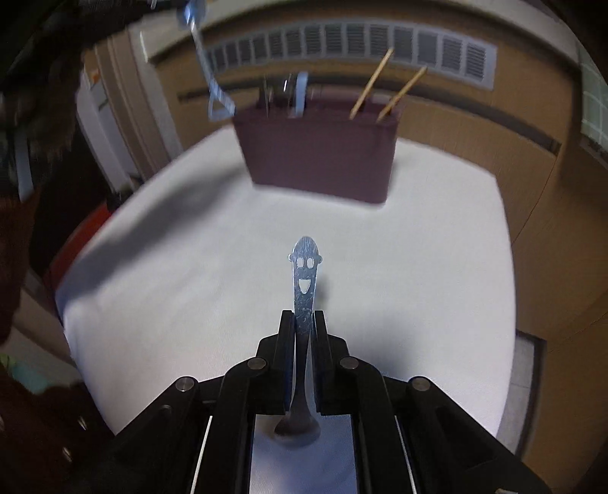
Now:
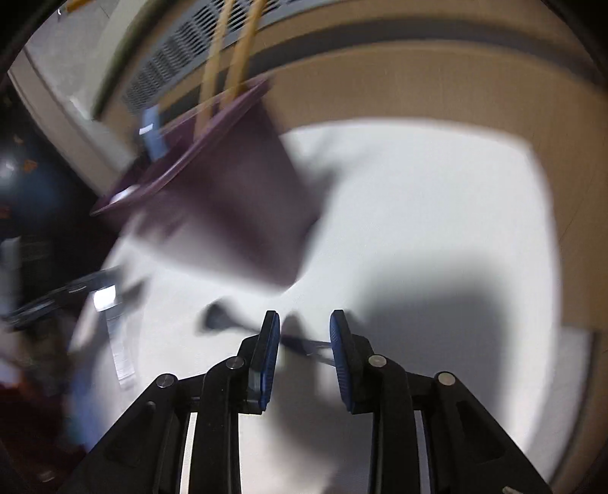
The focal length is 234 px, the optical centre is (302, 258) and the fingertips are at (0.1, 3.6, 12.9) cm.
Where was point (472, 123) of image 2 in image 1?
[467, 159]
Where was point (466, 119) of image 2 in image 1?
[464, 156]
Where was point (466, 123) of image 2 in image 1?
[463, 158]
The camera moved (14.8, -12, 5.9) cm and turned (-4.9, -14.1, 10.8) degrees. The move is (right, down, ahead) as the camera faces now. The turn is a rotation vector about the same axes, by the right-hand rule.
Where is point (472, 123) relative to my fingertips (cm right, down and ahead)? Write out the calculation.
Same point in image 1: (467, 159)
Lens distortion: too large to triangulate
Estimated depth ≈ 15.3 cm
Right of the camera ≈ 16.5 cm
Down from the camera ≈ -13.1 cm
Offset = (right, down, depth) − fingertips = (16.5, -13.1, 15.3) − (0.1, 3.6, 12.9) = (16.4, -16.7, 2.4) cm
Would the fingertips close on that exact spot? no
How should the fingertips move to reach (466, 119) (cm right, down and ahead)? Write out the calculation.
Same point in image 1: (464, 156)
Lens distortion: too large to triangulate
Estimated depth ≈ 15.4 cm
Right of the camera ≈ 15.8 cm
Down from the camera ≈ -13.4 cm
Offset = (right, down, depth) − fingertips = (15.8, -13.4, 15.4) − (0.1, 3.6, 12.9) = (15.7, -17.0, 2.5) cm
Would the fingertips close on that exact spot? no
